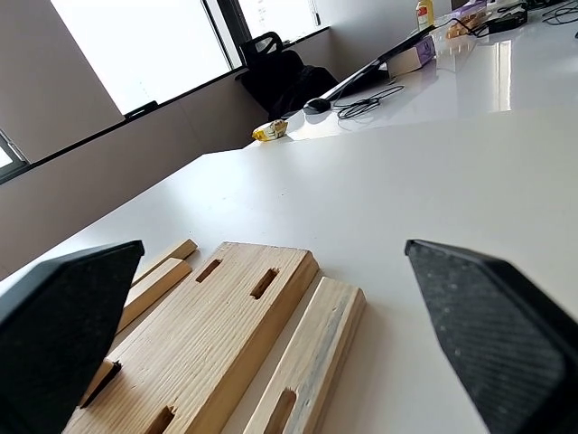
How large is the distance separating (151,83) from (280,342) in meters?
1.824

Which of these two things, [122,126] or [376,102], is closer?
[376,102]

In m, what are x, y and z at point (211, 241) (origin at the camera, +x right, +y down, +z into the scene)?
(-0.105, 0.014, 0.422)

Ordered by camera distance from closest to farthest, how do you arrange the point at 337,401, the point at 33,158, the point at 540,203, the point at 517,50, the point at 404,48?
the point at 337,401, the point at 540,203, the point at 517,50, the point at 404,48, the point at 33,158

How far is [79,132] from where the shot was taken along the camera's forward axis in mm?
1296

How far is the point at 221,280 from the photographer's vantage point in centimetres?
28.3

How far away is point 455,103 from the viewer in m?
0.486

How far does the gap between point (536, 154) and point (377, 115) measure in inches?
14.11

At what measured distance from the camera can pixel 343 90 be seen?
33.83 inches

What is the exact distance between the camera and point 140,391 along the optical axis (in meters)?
0.207

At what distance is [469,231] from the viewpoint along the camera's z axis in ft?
0.802

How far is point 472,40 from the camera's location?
82.6cm

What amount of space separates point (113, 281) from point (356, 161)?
43.7cm

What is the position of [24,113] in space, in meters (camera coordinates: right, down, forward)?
(-1.095, -0.512, 1.160)

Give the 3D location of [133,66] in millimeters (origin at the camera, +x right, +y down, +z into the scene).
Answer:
(-810, -919, 1519)

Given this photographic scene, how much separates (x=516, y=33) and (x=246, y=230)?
908 millimetres

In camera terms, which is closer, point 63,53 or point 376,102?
point 376,102

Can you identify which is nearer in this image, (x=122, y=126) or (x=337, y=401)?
(x=337, y=401)

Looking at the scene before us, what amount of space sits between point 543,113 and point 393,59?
582 millimetres

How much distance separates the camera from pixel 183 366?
0.211 meters

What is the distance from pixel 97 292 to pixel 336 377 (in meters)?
0.165

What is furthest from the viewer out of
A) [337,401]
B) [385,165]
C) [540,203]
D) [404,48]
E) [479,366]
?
[404,48]

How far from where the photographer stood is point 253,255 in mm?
298
